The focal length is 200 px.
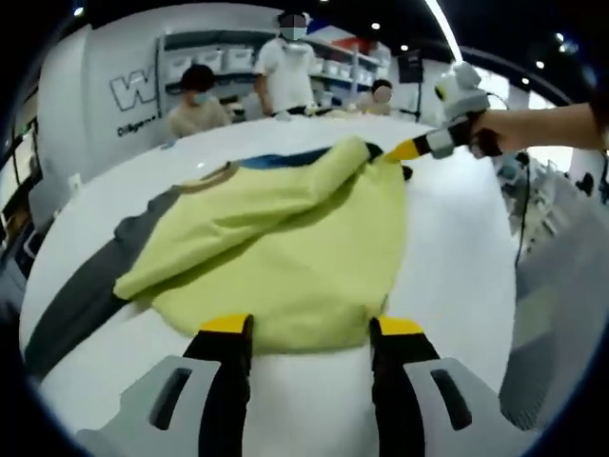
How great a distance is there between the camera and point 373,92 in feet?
5.795

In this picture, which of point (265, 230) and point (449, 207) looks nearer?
point (265, 230)

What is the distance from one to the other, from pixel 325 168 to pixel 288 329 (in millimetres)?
176

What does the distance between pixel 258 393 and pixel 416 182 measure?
14.82 inches

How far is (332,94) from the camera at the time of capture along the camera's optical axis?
8.961 ft

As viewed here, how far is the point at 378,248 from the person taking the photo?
0.185m

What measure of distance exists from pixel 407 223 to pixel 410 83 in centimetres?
213.9

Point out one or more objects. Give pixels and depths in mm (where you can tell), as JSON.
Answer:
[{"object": "garment", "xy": [286, 248], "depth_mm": 186}, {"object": "grey sleeve", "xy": [87, 295]}, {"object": "white table", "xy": [457, 248], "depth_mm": 189}]

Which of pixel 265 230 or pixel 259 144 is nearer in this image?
pixel 265 230

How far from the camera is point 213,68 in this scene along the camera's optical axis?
1.437 meters

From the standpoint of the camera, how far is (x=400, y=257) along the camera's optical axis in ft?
0.583

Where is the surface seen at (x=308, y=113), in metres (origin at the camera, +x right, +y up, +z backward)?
(-0.004, 0.692, -1.085)

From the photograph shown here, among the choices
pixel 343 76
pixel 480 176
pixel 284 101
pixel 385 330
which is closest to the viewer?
pixel 385 330

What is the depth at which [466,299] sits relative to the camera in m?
0.134

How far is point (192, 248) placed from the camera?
0.503 feet

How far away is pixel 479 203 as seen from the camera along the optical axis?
284 millimetres

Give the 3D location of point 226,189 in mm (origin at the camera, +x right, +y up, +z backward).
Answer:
(-122, 57, -279)

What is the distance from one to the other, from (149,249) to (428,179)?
0.463 m
